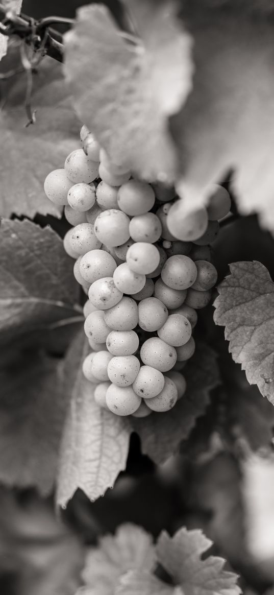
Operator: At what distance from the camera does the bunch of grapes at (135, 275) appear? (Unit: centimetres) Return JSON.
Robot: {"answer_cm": 30.4}
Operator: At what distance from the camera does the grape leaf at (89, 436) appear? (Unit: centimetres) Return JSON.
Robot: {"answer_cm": 37.9}
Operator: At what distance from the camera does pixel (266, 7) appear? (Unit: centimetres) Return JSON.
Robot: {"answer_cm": 27.0}
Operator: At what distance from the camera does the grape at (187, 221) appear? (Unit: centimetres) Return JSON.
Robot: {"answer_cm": 28.6}
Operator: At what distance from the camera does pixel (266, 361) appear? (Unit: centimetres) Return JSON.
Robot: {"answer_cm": 32.2}
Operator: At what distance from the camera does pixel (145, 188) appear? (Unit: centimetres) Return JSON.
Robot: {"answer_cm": 29.7}
